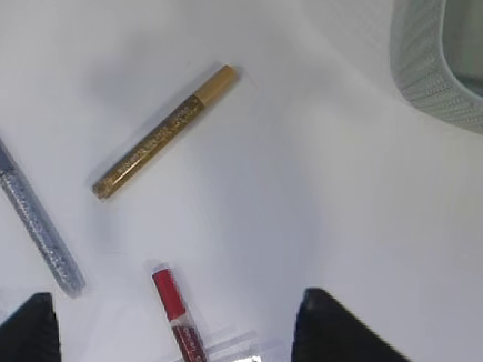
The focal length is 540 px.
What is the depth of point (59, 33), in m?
0.394
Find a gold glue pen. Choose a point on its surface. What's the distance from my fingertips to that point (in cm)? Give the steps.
Where the fingertips would meet: pixel (173, 306), depth ≈ 12.1 cm
Gold glue pen: pixel (224, 79), depth ≈ 38.2 cm
Ahead = object depth - fingertip depth = 38.2 - 12.1 = 26.1 cm
Right of the fingertips ≈ 3.4 cm
Down from the fingertips ≈ -10.4 cm
Total distance = √(ahead² + right² + down²) = √(26.1² + 3.4² + (-10.4)²) = 28.3 cm
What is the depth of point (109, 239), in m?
0.384
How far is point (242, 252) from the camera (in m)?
0.383
